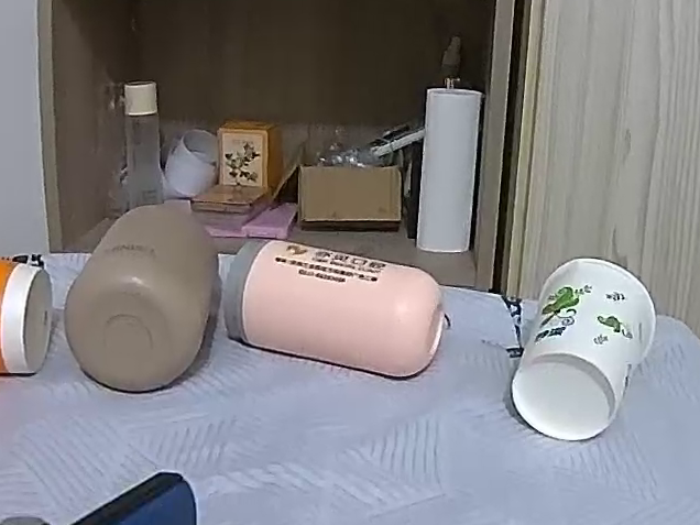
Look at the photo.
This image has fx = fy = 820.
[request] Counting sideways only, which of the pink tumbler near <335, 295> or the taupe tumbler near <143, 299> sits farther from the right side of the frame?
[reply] The taupe tumbler.
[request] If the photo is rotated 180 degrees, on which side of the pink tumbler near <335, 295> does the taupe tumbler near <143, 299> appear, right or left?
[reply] Right.
